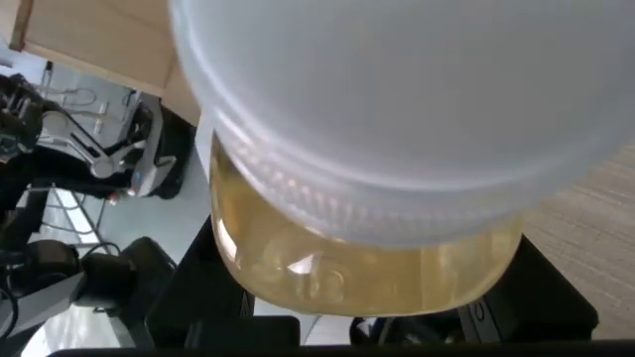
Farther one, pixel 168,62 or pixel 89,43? pixel 168,62
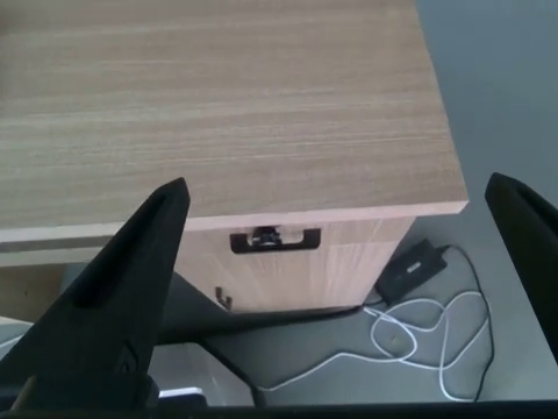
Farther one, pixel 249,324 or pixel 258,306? pixel 249,324
